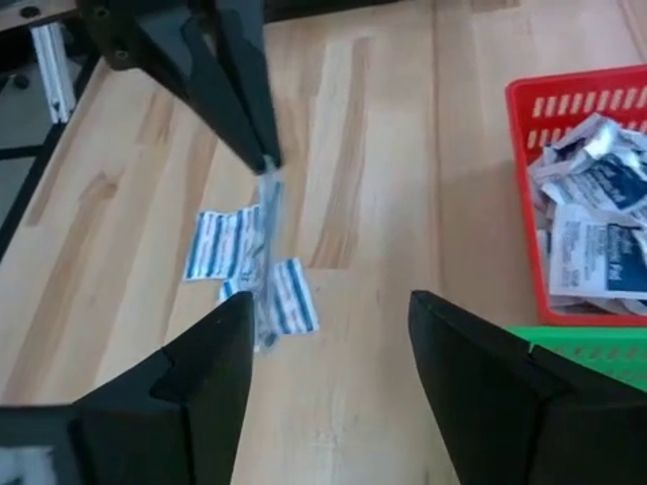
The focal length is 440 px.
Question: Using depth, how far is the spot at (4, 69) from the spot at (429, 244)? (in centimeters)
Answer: Straight line: 24.3 centimeters.

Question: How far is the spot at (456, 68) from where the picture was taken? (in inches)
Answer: 14.3 inches, roughly.

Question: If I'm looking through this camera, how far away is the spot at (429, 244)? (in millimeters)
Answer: It's 294 millimeters away.

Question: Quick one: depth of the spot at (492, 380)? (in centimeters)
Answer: Looks like 7.2 centimeters.

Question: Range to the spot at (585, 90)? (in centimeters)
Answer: 26.6 centimeters.

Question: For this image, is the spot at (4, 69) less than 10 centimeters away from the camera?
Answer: No

